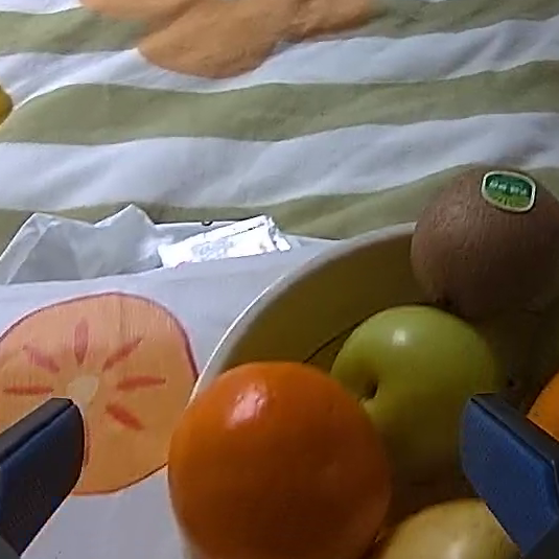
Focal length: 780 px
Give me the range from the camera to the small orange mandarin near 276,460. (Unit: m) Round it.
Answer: 0.18 meters or so.
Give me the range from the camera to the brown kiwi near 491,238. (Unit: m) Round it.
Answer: 0.24 meters or so.
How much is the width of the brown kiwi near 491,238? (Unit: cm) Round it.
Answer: 5 centimeters, roughly.
